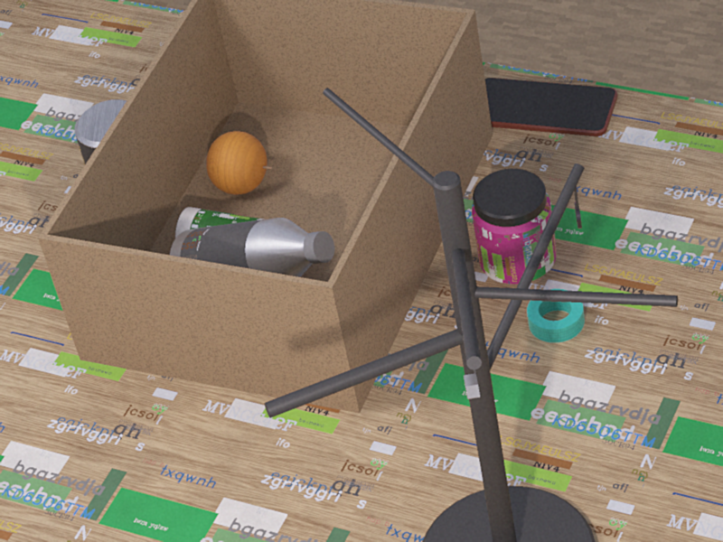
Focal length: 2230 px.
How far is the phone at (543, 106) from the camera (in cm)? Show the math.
Physical size ≈ 13.5 cm
Endpoints: (488, 102), (612, 112)
Size in pixels = √((612 - 488)² + (112 - 102)²) = 124 px
Distance = focal length · physical size / size in pixels = 2230 · 13.5 / 124 = 242.8 cm
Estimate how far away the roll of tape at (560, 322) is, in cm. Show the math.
Physical size ≈ 5.4 cm
Endpoints: (528, 322), (584, 322)
Size in pixels = 584 - 528 = 56 px
Distance = focal length · physical size / size in pixels = 2230 · 5.4 / 56 = 215.0 cm
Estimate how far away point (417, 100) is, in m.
2.35
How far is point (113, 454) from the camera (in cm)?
211.4
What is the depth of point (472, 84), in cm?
226.6
